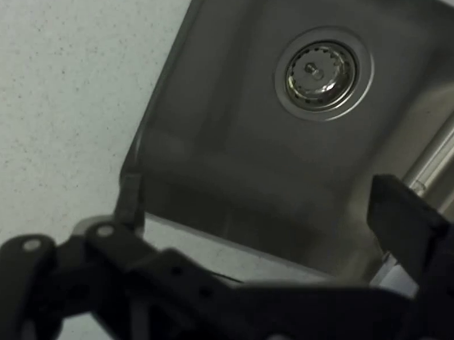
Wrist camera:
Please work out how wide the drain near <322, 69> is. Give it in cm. 8.4
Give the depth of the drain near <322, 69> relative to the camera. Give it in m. 0.505
